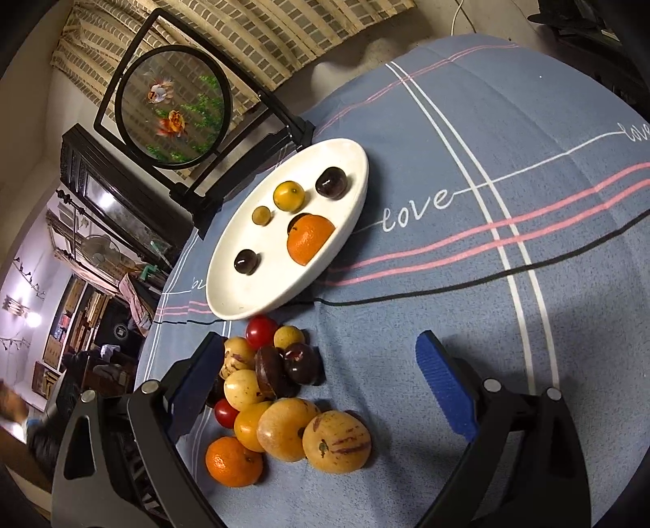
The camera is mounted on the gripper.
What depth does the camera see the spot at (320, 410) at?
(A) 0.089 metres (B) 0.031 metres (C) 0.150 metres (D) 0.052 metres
(C) 0.150 metres
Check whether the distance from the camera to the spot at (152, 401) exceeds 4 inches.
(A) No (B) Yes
(A) No
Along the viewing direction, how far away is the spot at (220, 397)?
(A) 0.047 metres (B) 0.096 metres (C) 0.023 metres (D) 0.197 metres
(D) 0.197 metres
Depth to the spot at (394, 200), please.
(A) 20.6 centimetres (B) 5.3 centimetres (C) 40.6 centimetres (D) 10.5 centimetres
(A) 20.6 centimetres
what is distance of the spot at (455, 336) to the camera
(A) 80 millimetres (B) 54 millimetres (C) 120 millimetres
(C) 120 millimetres
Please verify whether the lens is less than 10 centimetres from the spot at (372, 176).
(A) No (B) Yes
(A) No
